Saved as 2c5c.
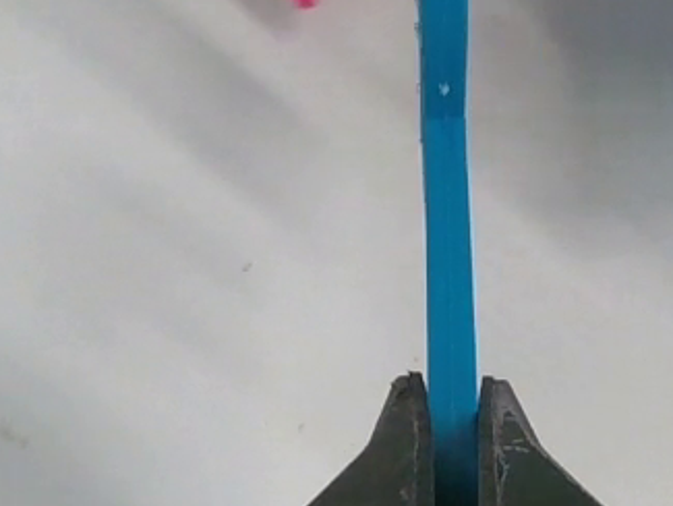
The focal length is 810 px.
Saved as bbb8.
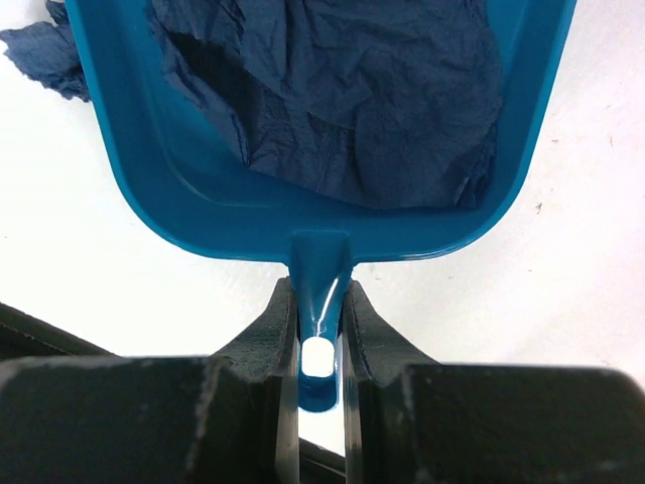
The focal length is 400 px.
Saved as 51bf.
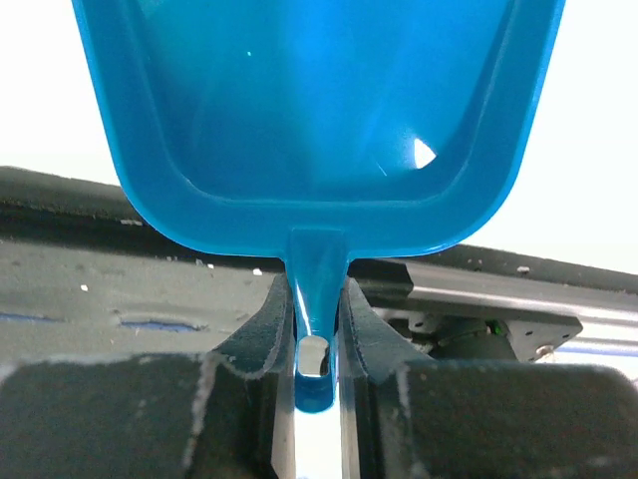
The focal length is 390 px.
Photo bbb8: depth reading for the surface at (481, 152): 128 millimeters.
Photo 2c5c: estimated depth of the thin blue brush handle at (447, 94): 137 millimeters.
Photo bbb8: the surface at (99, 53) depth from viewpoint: 97 millimeters.
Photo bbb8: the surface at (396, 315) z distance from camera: 222 millimeters.
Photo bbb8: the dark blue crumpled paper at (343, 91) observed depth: 116 millimeters.
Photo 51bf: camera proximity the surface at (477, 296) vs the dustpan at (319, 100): The dustpan at (319, 100).
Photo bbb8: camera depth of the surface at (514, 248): 203 millimeters.
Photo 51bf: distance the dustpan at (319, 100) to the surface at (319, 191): 29 millimeters.
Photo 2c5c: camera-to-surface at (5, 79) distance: 356 millimeters.
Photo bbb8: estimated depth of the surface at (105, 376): 33 millimeters.
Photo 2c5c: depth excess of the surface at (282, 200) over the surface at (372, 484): 256 millimeters.
